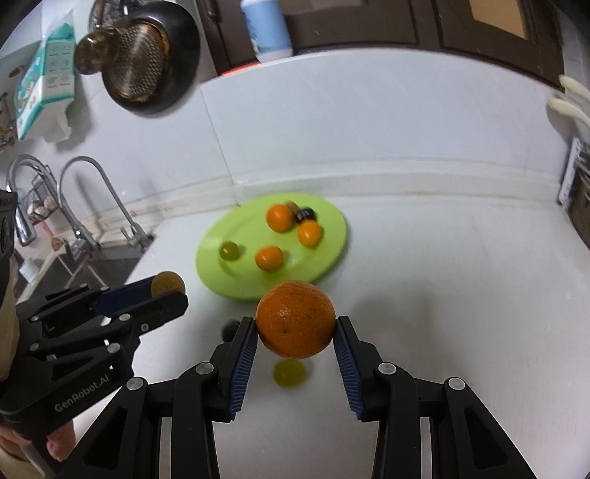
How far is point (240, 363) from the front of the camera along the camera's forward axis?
80 millimetres

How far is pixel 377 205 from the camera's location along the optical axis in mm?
373

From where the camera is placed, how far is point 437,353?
0.181 metres

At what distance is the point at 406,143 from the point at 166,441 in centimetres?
50.8

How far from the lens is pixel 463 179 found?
1.110ft

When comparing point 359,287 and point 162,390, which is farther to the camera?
point 359,287

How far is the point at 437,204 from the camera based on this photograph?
13.66 inches

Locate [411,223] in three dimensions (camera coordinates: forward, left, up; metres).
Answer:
(0.326, -0.170, 0.026)

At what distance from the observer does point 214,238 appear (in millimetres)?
366

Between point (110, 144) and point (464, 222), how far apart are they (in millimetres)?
710

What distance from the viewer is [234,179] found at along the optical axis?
0.439 m

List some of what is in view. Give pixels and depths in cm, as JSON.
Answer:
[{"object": "green plate", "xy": [331, 239], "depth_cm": 30.8}, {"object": "green fruit", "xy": [289, 374], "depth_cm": 18.2}, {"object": "brown speckled fruit", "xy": [168, 283], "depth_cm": 14.3}]

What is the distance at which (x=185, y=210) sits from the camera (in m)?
0.485

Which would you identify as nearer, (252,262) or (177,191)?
(252,262)

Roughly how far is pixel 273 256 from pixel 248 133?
0.730 ft

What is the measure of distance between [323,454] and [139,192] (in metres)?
0.600

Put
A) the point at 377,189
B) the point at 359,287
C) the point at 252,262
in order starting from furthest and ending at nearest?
the point at 377,189 → the point at 252,262 → the point at 359,287

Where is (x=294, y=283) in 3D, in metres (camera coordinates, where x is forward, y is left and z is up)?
(0.117, 0.000, -0.021)
